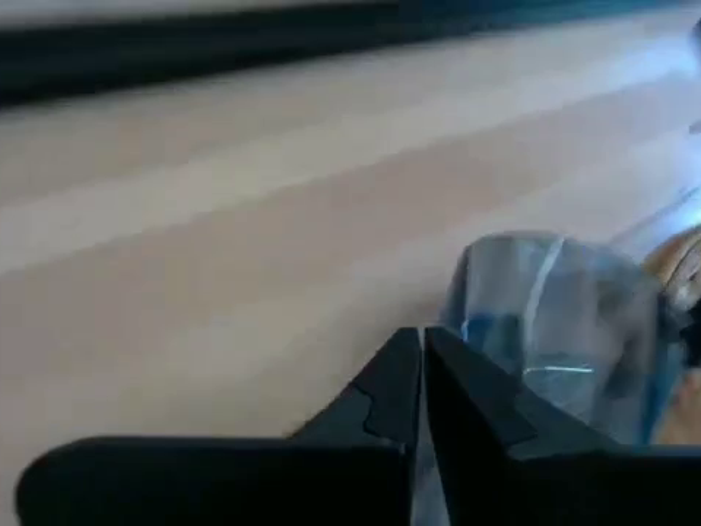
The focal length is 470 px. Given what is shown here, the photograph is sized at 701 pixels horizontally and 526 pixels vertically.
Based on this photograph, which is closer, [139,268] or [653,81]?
[139,268]

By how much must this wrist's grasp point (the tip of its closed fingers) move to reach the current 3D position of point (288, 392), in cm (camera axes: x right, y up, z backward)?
(-3.9, -2.6, -6.1)

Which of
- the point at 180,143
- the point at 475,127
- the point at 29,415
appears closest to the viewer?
the point at 29,415

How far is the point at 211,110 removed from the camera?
19.1 cm

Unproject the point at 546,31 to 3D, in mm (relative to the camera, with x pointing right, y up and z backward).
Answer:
(124, 147, -291)

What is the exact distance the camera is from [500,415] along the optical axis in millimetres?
63

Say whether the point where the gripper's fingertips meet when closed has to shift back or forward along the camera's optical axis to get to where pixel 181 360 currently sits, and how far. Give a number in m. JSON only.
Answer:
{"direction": "forward", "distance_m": 0.052}

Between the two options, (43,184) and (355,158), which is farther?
(355,158)

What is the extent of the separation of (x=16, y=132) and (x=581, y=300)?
191 mm

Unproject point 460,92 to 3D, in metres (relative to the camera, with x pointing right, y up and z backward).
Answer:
(0.058, 0.090, -0.246)

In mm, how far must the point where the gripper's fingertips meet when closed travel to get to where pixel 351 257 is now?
90

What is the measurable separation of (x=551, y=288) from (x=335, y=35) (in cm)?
15.5

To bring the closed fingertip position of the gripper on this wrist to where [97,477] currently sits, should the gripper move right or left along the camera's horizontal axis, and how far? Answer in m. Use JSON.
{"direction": "left", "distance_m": 0.036}

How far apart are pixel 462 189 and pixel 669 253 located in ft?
0.465

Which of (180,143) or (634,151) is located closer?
(180,143)

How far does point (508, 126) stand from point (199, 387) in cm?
20.2

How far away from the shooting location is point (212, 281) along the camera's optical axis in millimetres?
172

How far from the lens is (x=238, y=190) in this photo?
0.185m

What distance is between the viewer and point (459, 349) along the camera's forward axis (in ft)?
0.289

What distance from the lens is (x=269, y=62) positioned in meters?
0.209

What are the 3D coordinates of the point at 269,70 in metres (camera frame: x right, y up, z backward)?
(-0.035, 0.083, -0.206)

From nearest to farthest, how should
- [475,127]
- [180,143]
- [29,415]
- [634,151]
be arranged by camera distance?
[29,415] → [180,143] → [475,127] → [634,151]

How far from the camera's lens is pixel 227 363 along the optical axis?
0.542 feet

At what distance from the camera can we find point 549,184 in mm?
252

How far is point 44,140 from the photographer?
6.51 inches

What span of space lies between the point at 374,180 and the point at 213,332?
94 mm

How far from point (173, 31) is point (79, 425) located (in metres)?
0.147
